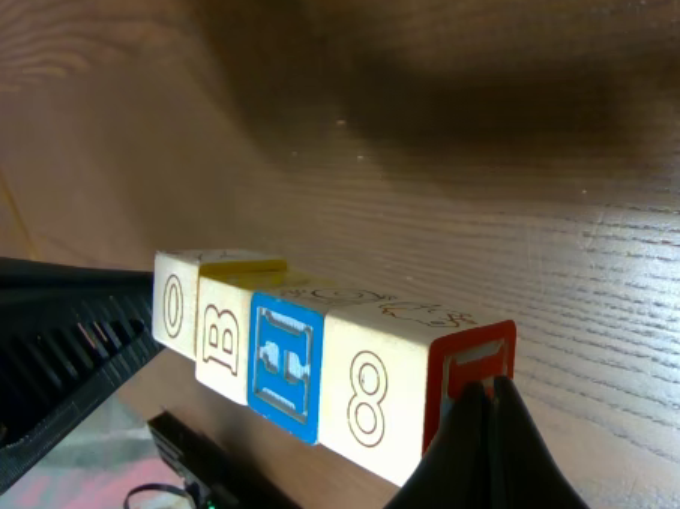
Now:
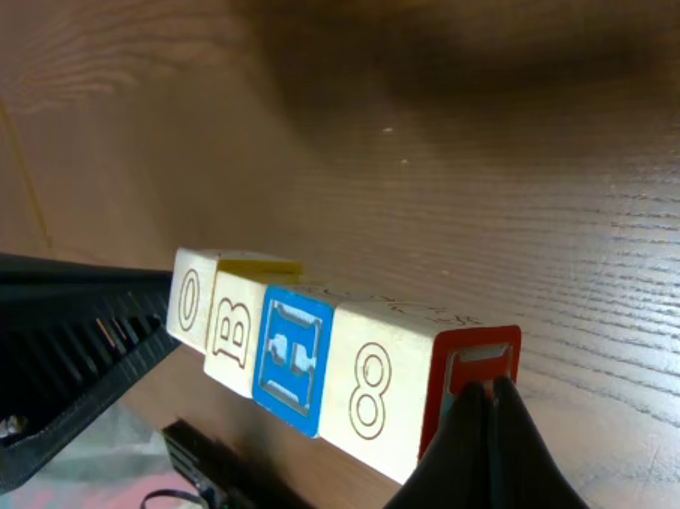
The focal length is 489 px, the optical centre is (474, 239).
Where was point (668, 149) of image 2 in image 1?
[646, 151]
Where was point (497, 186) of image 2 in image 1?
[459, 188]
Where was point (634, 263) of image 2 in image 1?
[609, 278]
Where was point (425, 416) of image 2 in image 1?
moved
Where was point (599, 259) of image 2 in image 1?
[571, 271]
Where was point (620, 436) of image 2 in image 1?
[597, 459]
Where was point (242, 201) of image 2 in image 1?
[202, 196]
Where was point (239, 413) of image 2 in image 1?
[221, 409]
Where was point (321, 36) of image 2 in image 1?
[266, 17]
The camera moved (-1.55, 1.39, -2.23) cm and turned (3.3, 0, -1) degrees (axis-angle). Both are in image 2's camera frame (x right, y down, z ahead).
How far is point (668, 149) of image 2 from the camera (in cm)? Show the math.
Same point in image 1: (646, 151)
Lens distortion: small
With the camera's turn undone = (646, 151) rotated by (-3.3, 0, 1) degrees = (646, 183)
Disparity in y = 183 - 149 = 34 px
Pixels from centre = 183 - 239 = -56 px
Depth = (focal length * move down - pixels from centre * move ahead) / disparity = (489 * 1.39 - (-56) * (-2.23)) / 34 = (679.71 - 124.88) / 34 = 554.83 / 34 = 16.3 cm
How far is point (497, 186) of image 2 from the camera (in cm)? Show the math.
Same point in image 1: (459, 188)
Lens distortion: small
With the camera's turn undone = (459, 188) rotated by (-3.3, 0, 1) degrees = (460, 216)
Disparity in x = 460 - 497 = -37 px
Pixels from centre = 460 - 474 = -14 px
Depth = (focal length * move right - pixels from centre * move ahead) / disparity = (489 * (-1.55) - (-14) * (-2.23)) / (-37) = (-757.95 - 31.22) / (-37) = -789.17 / (-37) = 21.3 cm
